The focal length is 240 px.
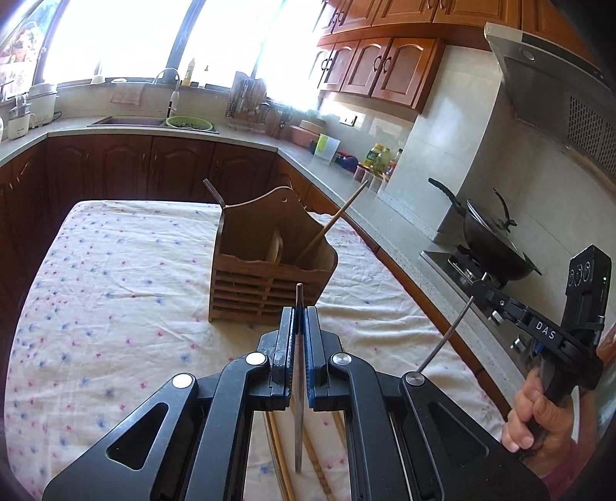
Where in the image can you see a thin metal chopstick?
(298, 385)

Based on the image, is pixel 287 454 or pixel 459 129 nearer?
pixel 287 454

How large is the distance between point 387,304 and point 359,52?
1.434 metres

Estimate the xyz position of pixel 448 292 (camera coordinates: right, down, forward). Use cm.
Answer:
(38.1, 9.8, 50.3)

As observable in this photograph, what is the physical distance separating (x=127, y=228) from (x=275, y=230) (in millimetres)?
327

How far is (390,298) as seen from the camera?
49.7cm

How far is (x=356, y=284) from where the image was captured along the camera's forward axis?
1.640ft

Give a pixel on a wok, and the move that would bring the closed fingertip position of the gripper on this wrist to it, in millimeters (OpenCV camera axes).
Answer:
(497, 243), offset (553, -61, 350)

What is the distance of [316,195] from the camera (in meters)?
0.946

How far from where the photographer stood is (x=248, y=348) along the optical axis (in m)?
0.295

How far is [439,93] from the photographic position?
70.7cm

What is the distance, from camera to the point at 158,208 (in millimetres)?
471

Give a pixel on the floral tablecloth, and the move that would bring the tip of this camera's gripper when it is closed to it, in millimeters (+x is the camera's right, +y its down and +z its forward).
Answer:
(116, 289), offset (-267, 20, 146)

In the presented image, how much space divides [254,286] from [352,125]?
1.651 m

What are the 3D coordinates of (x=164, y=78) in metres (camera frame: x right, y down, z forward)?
(-0.934, -1.237, 1.149)

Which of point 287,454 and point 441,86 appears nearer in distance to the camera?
point 287,454

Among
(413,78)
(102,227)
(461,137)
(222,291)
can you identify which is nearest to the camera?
(222,291)

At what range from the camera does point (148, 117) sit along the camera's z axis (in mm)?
1198

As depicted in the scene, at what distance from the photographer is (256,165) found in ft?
4.299

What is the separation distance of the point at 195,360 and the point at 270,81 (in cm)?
205.3

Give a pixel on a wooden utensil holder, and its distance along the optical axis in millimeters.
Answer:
(266,270), 272 millimeters
